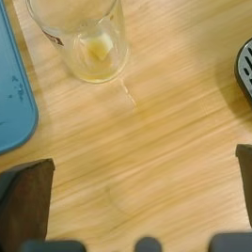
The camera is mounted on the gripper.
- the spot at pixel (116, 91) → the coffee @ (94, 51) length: 6 centimetres.
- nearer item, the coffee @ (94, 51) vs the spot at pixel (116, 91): The coffee @ (94, 51).
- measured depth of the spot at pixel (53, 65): 31 centimetres.
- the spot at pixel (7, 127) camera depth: 29 centimetres.
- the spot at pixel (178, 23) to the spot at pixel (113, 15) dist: 10 centimetres.
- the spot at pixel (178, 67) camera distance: 29 centimetres.
